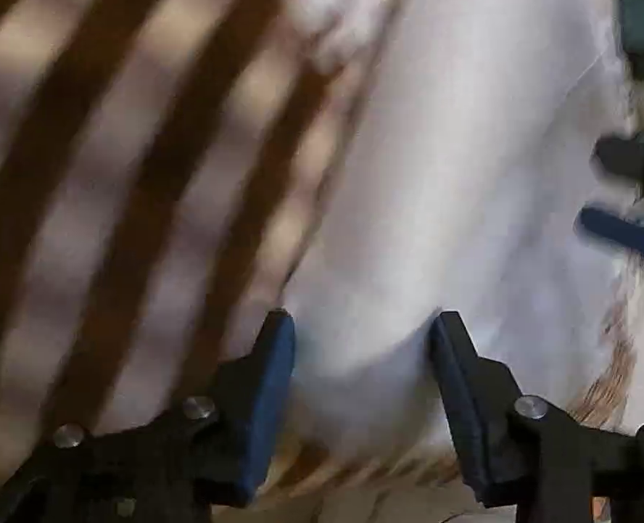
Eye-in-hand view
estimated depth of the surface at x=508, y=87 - 0.159 metres.
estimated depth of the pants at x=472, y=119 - 0.148 metres.
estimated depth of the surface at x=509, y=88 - 0.160 metres.
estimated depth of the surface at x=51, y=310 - 0.090 metres.
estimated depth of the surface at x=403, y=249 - 0.134 metres.
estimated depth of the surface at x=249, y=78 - 0.117 metres.
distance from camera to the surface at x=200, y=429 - 0.077 metres.
